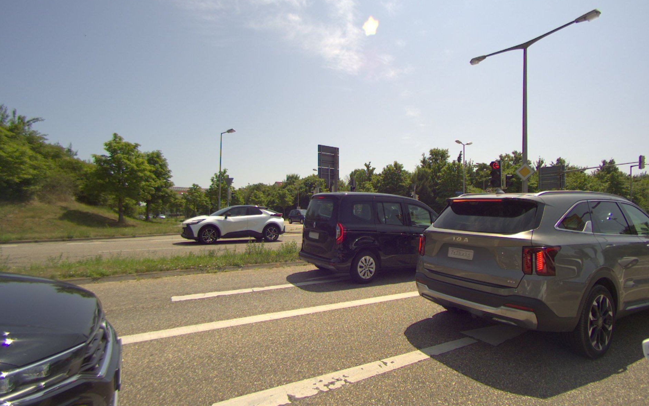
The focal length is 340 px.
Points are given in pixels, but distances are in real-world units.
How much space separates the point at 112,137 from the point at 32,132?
6.91m

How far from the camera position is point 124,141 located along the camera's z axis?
27.9m

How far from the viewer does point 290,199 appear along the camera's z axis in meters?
76.0

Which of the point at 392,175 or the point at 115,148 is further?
the point at 392,175

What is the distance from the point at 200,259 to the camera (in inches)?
312

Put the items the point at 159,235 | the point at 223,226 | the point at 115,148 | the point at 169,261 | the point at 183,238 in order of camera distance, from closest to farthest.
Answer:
the point at 169,261 < the point at 223,226 < the point at 183,238 < the point at 159,235 < the point at 115,148

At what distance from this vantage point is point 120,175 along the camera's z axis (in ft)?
88.0

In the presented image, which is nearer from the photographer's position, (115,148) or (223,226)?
(223,226)

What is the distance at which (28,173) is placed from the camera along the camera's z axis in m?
25.0

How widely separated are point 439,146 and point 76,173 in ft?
192

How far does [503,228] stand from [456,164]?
187 feet

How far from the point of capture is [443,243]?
151 inches

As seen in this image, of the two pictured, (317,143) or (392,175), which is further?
(392,175)

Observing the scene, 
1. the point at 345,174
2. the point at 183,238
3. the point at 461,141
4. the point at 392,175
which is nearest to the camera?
the point at 183,238

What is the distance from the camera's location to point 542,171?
126 ft

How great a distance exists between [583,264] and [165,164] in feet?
138

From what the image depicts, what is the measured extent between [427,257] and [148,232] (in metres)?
18.4

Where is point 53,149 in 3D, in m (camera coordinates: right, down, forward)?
(-24.20, -4.60, 30.77)

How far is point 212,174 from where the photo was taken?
1658 inches

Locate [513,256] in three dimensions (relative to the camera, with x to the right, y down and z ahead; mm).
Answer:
(1865, 502, 3329)

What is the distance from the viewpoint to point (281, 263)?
28.2 ft

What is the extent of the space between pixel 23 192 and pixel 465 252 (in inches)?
1277

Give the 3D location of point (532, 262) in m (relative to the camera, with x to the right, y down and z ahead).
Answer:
(2.01, 0.55, 3.27)
